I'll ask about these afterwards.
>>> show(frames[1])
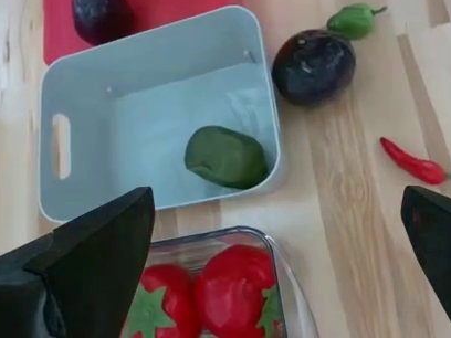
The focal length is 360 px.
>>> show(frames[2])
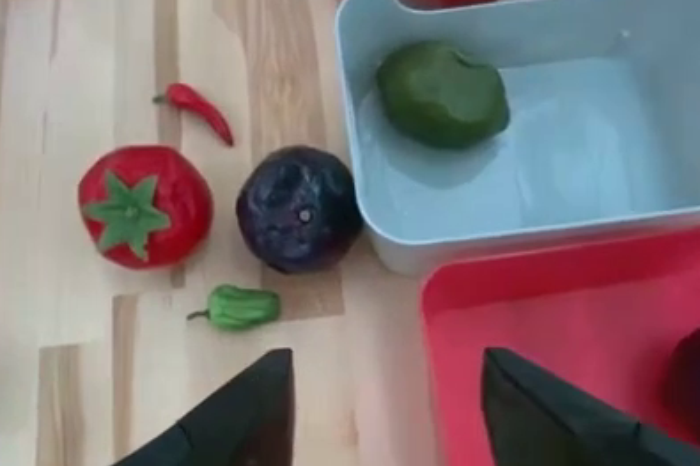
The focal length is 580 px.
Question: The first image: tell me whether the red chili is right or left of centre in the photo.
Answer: right

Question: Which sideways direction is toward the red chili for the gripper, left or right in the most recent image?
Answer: left

